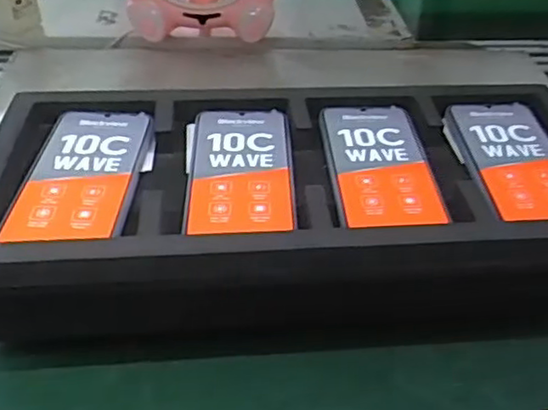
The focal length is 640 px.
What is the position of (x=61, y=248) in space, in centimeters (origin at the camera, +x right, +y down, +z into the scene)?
(-13.6, 2.8, 41.9)

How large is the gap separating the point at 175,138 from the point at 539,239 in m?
0.301

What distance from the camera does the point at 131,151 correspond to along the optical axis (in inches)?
20.36

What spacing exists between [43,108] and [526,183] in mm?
401

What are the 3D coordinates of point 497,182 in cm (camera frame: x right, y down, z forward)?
(17.3, -1.8, 49.1)

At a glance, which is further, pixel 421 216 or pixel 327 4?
pixel 327 4

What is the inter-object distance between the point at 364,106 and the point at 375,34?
0.391m

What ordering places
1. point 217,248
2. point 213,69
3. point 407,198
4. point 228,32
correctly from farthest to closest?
point 228,32
point 213,69
point 407,198
point 217,248

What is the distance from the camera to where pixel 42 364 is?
1.582 ft

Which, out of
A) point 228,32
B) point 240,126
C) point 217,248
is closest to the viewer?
point 217,248

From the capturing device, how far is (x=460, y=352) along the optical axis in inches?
19.85

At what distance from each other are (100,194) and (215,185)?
0.083 metres

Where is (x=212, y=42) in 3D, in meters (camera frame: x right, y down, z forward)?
(-0.084, -0.226, 0.901)

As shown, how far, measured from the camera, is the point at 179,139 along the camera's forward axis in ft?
1.801

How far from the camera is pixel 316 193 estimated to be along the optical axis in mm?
459

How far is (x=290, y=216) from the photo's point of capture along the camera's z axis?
455 mm

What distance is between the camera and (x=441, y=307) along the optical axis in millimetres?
482

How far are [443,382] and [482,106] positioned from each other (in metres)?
0.245

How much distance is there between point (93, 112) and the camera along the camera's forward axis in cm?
55.6

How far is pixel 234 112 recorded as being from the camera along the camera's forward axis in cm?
56.7

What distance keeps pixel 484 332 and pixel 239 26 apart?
1.815 ft

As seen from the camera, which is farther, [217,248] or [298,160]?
[298,160]

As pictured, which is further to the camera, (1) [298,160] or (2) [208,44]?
(2) [208,44]
